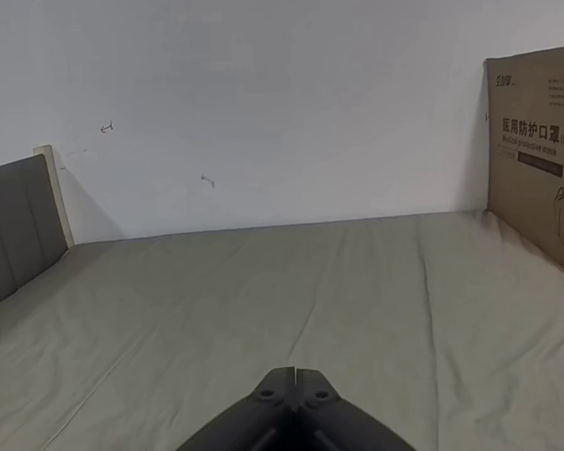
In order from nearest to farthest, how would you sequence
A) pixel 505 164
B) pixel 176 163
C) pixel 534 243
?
pixel 534 243
pixel 505 164
pixel 176 163

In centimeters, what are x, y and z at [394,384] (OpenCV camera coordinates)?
(15.3, 21.8, 44.2)

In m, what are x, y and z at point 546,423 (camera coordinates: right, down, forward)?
(0.321, 0.243, 0.313)

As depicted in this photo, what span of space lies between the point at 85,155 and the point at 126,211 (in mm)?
254

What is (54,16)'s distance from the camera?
0.97m

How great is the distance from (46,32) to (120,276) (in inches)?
36.93

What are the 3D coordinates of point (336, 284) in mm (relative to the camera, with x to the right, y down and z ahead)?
(115, 123, 735)

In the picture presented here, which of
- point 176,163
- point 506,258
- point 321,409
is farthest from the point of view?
point 176,163

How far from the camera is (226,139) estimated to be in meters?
1.09

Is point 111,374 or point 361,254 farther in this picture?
point 361,254

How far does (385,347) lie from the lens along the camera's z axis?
0.52 meters

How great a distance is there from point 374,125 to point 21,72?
4.273 feet

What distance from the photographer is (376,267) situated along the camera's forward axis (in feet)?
2.58

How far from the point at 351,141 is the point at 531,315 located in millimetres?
729

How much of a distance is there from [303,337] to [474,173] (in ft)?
2.81

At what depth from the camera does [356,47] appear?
3.198 feet

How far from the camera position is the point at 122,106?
3.526 ft

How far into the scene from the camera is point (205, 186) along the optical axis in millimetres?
1147

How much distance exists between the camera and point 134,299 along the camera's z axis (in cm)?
75.6

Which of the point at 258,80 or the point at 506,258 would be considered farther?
the point at 258,80

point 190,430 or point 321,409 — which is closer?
point 321,409

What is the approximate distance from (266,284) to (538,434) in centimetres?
58.8

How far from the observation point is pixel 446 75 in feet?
3.20
